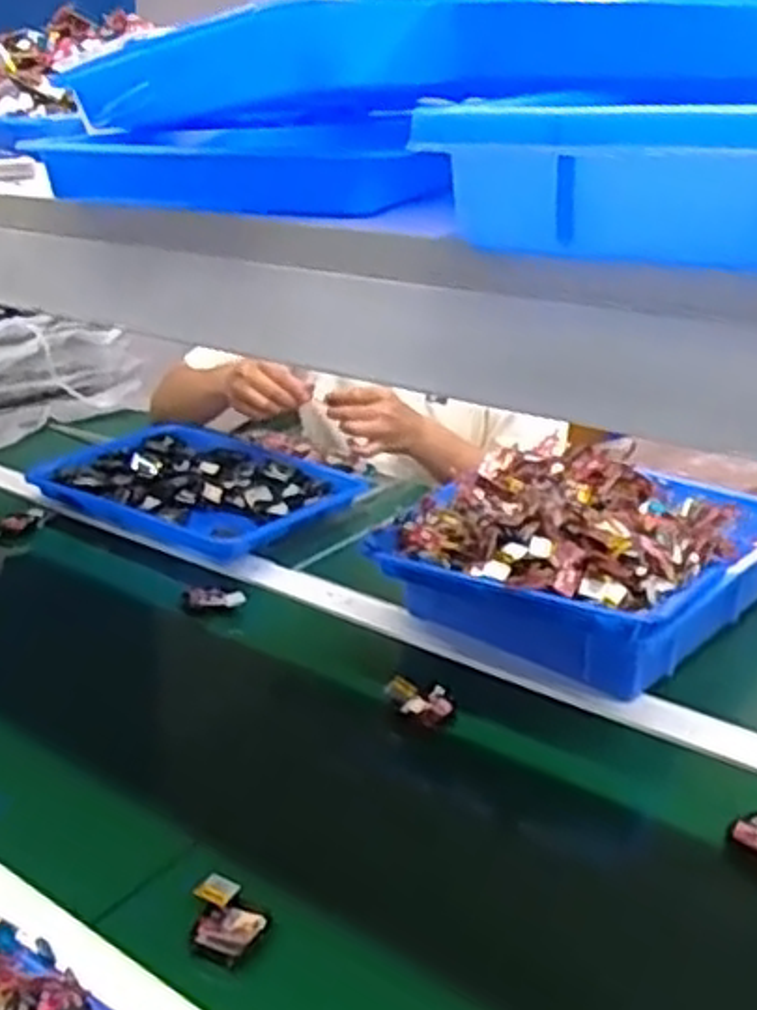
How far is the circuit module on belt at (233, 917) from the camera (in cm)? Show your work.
Opposite edges: (193, 889), (269, 927)
Real size: about 4.9 cm
Size in pixels = sqrt((269 - 193)^2 + (927 - 889)^2) = 85 px
Focal length: about 1070 px
Distance = focal length * real size / size in pixels = 1070 * 4.9 / 85 = 61.7 cm
